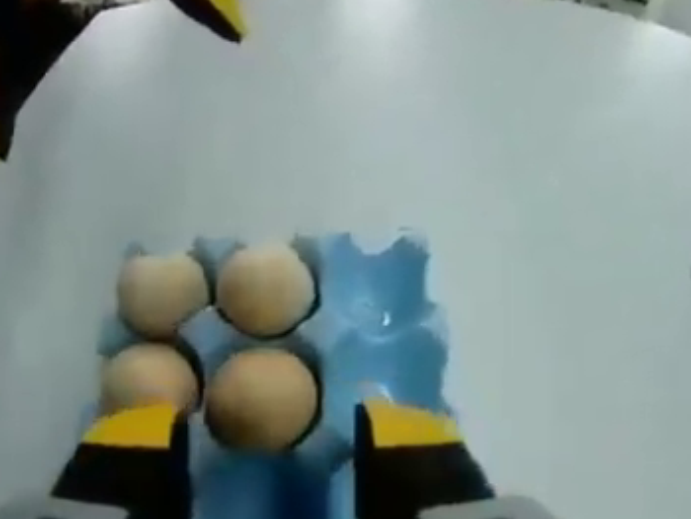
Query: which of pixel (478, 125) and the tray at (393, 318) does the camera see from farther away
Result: Looks like pixel (478, 125).
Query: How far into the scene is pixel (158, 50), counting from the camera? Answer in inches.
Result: It's about 9.2 in away.
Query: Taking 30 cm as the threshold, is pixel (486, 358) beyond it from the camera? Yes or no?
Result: no
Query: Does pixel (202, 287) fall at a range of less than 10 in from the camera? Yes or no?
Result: yes
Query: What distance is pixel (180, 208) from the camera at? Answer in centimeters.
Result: It's about 18.9 cm away.
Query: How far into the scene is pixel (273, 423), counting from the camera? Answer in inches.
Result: It's about 4.3 in away.
